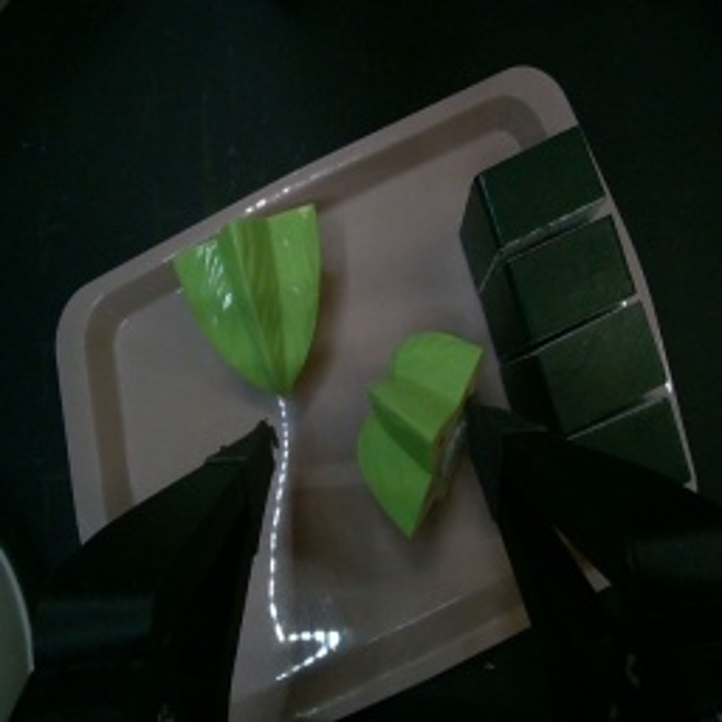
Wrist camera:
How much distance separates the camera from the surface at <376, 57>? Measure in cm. 18.2 centimetres
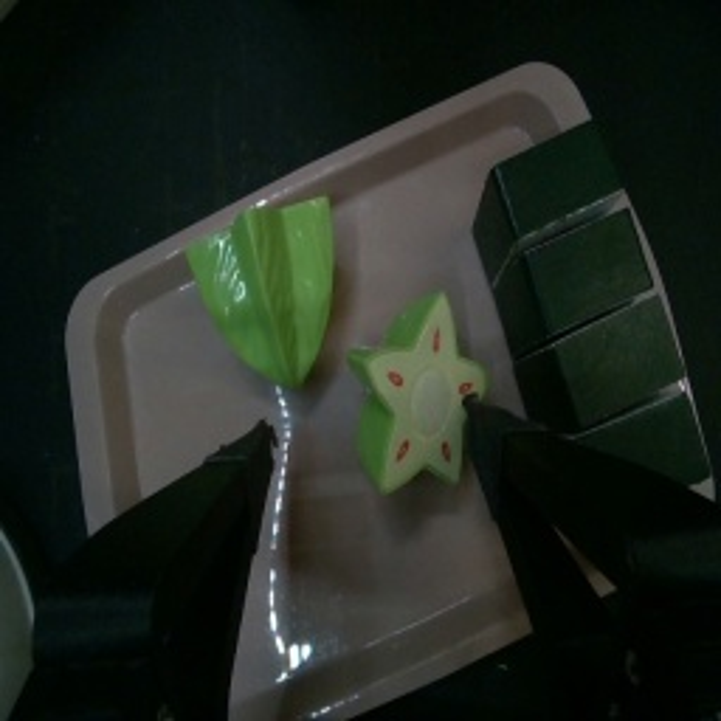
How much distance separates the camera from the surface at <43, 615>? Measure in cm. 6.9 centimetres
